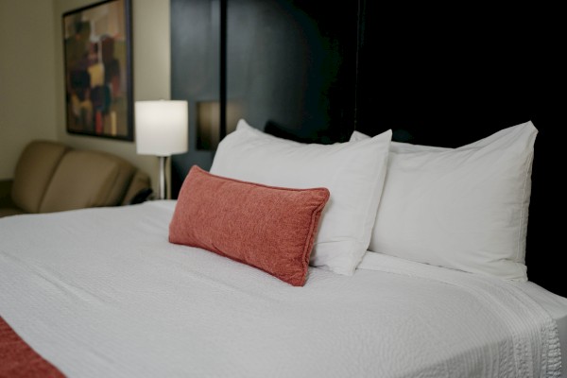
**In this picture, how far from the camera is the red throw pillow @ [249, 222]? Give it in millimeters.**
2812 millimeters

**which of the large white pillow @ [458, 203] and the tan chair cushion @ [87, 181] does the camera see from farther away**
the tan chair cushion

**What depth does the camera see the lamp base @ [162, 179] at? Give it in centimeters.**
410.9 centimeters

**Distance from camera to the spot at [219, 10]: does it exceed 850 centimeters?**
nope

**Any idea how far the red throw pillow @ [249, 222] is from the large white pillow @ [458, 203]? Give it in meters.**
0.703 meters

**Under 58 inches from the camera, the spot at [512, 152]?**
nope

